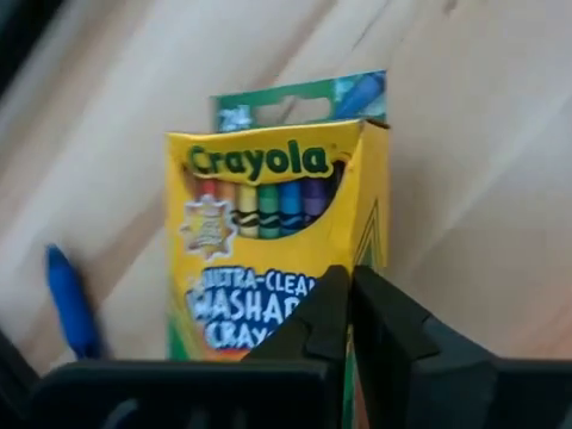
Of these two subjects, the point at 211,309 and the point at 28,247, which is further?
the point at 28,247

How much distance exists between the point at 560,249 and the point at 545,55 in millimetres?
69

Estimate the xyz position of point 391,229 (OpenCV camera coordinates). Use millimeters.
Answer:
(40, 6, 143)

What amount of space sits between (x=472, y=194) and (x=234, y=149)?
0.086 m

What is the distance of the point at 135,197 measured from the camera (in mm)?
170

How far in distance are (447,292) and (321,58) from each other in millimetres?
101

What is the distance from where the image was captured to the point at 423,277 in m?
0.140

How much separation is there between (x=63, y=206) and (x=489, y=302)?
181 millimetres

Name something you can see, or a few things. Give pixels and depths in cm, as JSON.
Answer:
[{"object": "blue pen", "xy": [72, 300], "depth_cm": 17.0}, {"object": "crayon box", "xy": [274, 237], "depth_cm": 11.7}]

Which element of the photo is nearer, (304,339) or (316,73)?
(304,339)

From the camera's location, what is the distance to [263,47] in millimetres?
154

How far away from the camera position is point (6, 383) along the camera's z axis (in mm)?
176

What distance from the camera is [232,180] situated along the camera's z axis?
12.3 cm

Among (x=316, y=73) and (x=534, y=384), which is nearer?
(x=534, y=384)

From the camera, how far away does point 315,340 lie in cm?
6.4

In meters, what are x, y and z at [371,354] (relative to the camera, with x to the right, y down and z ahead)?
(0.017, 0.028, 0.077)

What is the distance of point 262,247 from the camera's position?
0.388 ft

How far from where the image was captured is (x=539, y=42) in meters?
0.128
